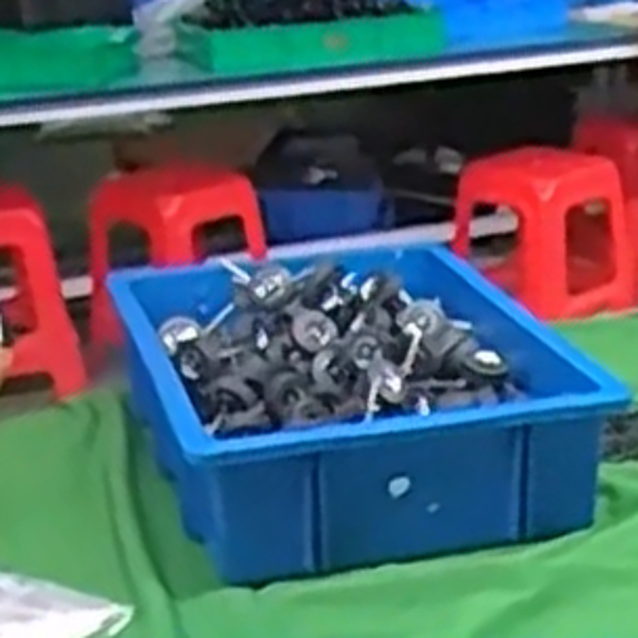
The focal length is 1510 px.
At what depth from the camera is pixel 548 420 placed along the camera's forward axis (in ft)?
3.268

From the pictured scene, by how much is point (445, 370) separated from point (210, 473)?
0.794 feet

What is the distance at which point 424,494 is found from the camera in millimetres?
997

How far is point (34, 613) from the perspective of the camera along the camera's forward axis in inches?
37.38

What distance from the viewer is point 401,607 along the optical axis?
966mm

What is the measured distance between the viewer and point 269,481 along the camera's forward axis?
96.2cm

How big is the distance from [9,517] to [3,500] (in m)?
0.018

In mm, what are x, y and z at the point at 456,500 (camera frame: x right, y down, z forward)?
(92, 121, 1004)

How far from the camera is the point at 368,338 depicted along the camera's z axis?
3.791 feet

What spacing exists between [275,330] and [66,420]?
200 millimetres

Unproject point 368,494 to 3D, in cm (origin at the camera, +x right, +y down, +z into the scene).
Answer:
(3.2, 11.4, 98.3)

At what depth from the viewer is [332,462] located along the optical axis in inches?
37.94

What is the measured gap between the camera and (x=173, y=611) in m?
0.977

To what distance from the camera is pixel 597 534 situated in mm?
1035

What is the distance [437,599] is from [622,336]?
0.594 metres

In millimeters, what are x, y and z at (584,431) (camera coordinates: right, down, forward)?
(178, 75, 1005)

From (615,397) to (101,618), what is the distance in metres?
0.365
